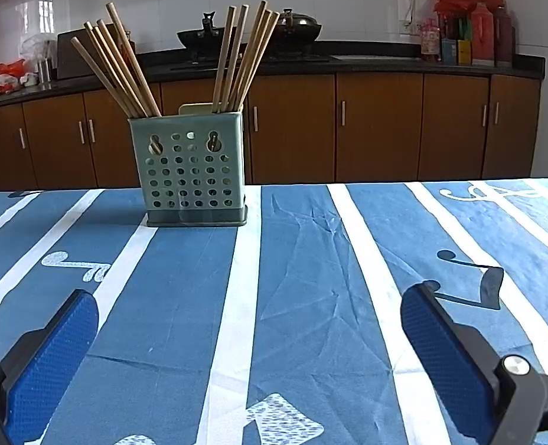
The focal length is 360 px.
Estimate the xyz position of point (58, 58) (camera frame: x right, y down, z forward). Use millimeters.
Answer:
(-1317, -982, 1781)

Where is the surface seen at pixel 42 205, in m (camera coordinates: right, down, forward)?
(-0.383, -0.021, 0.519)

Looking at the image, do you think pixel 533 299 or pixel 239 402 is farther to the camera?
pixel 533 299

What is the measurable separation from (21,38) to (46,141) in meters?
1.003

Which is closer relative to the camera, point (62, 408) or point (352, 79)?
point (62, 408)

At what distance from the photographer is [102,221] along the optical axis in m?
0.473

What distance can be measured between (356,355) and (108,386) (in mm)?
187

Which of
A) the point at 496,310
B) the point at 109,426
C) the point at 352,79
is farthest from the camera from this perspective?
the point at 352,79

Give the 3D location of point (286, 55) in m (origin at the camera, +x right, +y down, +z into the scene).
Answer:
(0.066, -0.791, 1.614)

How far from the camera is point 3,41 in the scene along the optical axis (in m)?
1.754

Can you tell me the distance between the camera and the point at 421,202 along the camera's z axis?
51.0cm

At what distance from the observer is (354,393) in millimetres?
232

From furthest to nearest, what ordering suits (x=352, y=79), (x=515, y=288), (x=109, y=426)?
(x=352, y=79), (x=515, y=288), (x=109, y=426)

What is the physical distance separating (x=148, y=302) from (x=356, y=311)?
7.43 inches

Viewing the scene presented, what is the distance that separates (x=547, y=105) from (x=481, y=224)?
1646 mm

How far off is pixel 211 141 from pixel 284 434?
0.315 meters

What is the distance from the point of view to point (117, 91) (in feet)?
1.188

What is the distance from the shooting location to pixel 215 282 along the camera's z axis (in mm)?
353

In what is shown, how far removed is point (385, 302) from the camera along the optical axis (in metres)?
0.317

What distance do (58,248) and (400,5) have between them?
85.39 inches

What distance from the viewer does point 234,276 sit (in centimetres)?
36.1

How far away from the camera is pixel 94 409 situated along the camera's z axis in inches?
8.19

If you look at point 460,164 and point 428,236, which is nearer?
point 428,236
